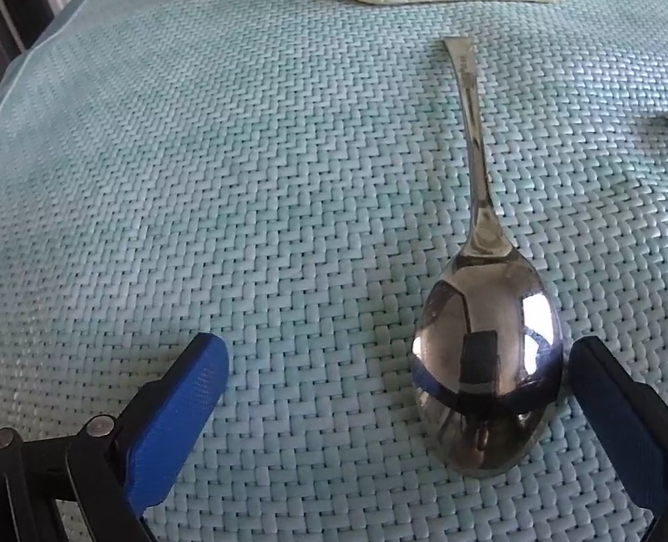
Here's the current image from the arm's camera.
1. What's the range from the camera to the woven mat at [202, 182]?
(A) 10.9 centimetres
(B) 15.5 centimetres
(B)
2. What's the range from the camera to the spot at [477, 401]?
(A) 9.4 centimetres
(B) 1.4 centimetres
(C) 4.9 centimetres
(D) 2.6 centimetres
(A)
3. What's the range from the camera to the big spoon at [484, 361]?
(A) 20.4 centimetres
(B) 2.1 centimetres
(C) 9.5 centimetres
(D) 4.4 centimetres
(C)
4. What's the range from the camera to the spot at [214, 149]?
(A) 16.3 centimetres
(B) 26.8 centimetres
(A)
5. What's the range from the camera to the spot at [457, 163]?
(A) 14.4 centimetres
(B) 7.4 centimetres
(A)
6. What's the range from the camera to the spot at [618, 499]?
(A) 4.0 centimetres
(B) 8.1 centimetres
(B)
